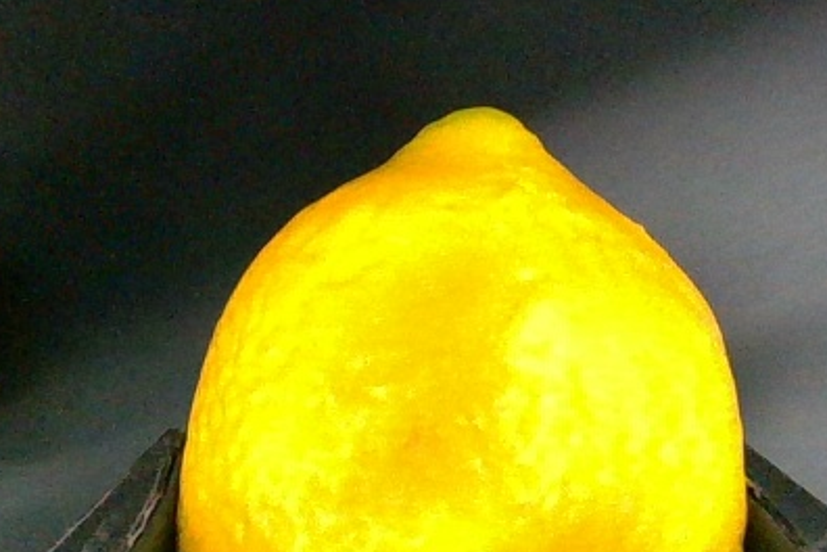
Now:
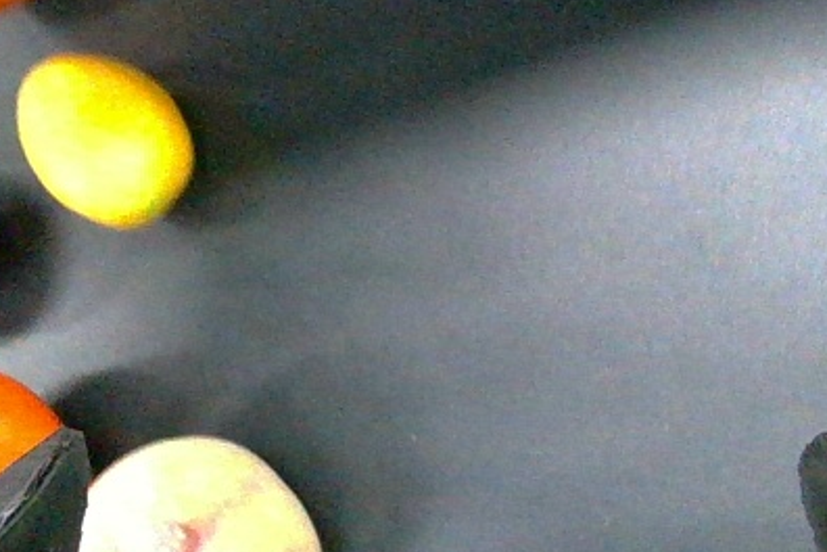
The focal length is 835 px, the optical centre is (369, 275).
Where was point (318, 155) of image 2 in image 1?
[132, 357]
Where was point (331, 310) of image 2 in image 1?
out of view
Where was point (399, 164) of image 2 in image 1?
hidden
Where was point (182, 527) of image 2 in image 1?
out of view
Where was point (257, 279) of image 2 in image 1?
out of view
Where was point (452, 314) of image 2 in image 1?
out of view
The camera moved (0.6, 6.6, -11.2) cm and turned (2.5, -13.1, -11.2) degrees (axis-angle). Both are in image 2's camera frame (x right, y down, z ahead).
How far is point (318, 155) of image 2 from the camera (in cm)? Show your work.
In image 1: (132, 357)
Lens distortion: small
Corrected for the turn = (132, 357) rotated by (-2.5, 13.1, 11.2) degrees = (313, 362)
Shift in y = 362 - 155 = 207 px
Pixels from centre = 362 - 275 = 87 px
Depth = (focal length · move down - pixels from centre · move ahead) / shift = (835 · 6.6 - 87 · (-11.2)) / 207 = (5511 - (-974.4)) / 207 = 6485.4 / 207 = 31.3 cm
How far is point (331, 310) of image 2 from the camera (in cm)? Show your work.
In image 1: out of view, so can't triangulate
Estimated depth ≈ 30.6 cm
